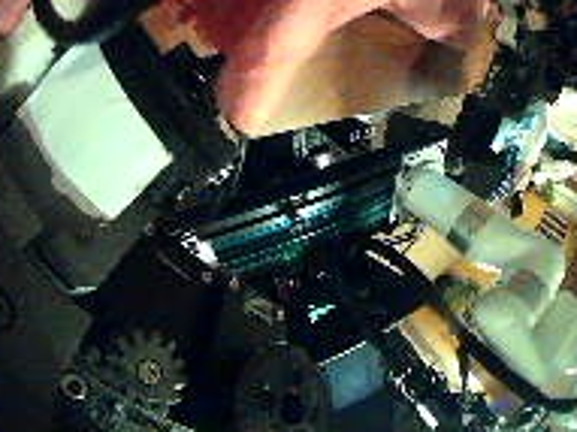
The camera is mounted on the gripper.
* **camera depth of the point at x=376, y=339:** 0.30 meters.
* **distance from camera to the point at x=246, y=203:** 0.32 meters.
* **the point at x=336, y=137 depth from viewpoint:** 0.38 meters.
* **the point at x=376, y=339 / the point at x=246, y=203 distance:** 0.26 meters.
